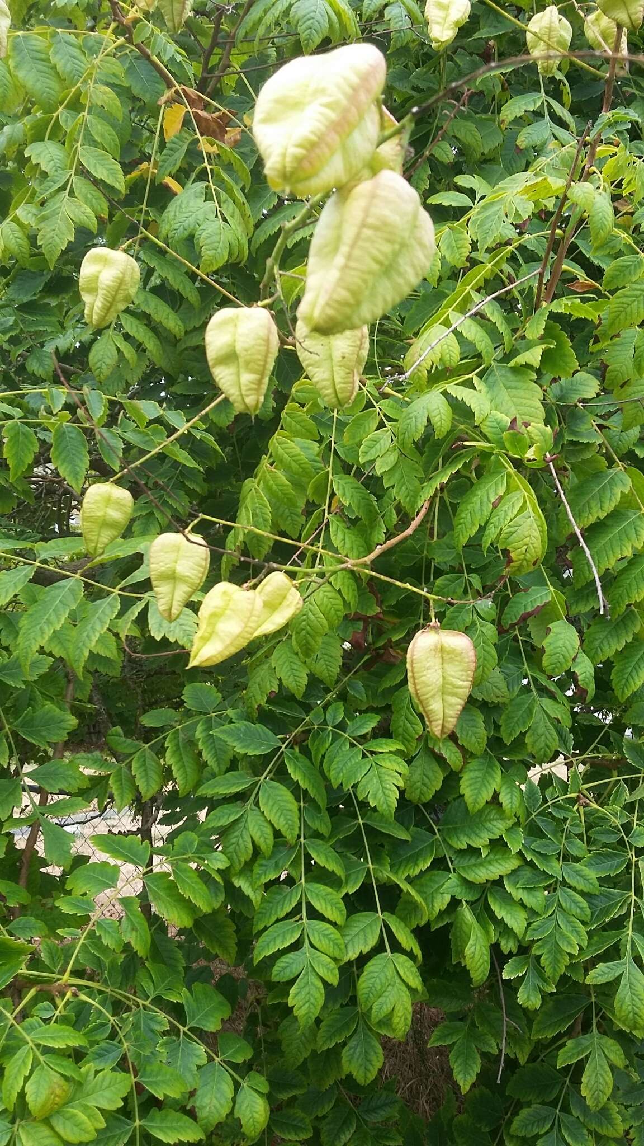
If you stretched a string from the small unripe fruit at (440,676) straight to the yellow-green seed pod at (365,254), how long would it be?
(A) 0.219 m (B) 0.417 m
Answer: (A)
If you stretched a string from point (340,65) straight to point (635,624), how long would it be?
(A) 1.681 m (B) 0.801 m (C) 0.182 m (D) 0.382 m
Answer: (D)
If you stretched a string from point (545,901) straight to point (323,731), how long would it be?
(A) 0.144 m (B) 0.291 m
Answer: (A)
